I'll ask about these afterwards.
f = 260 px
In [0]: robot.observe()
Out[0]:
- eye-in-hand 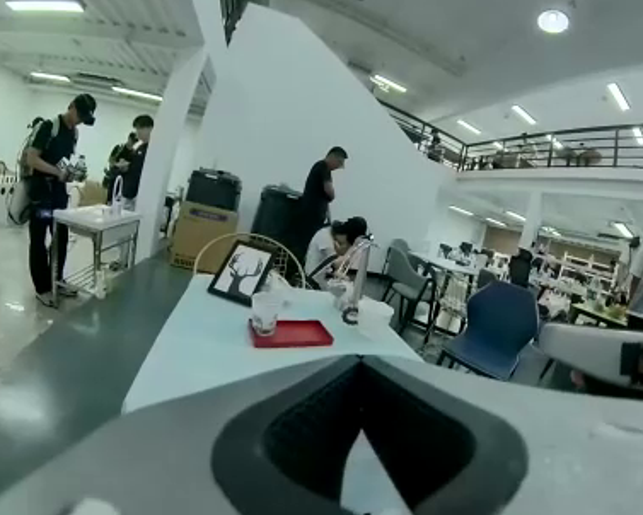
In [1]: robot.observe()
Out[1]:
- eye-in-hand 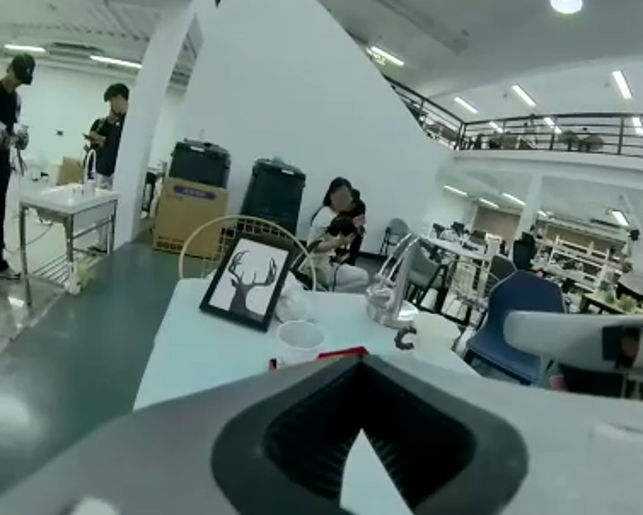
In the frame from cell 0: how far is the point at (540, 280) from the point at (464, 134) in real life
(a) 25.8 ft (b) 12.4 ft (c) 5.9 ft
b
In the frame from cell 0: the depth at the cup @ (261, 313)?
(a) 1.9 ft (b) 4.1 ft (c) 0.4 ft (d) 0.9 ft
a
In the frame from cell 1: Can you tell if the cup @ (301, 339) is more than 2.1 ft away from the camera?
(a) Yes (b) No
b
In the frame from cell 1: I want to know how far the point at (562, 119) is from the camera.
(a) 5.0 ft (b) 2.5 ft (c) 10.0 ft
c
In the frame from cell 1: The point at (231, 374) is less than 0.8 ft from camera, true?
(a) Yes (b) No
b
